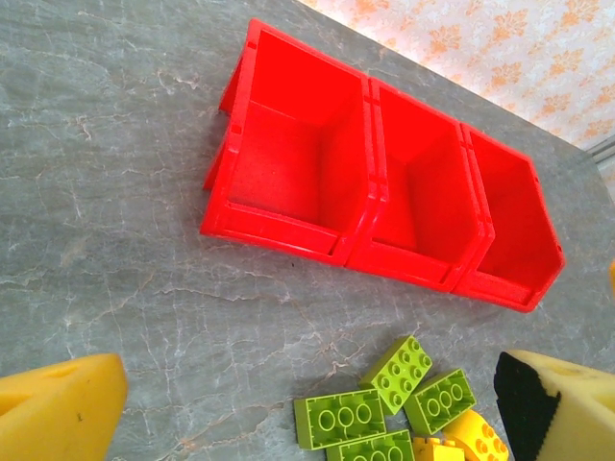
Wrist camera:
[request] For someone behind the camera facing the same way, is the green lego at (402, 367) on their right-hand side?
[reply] yes
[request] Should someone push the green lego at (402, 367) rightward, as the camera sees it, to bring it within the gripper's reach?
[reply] no
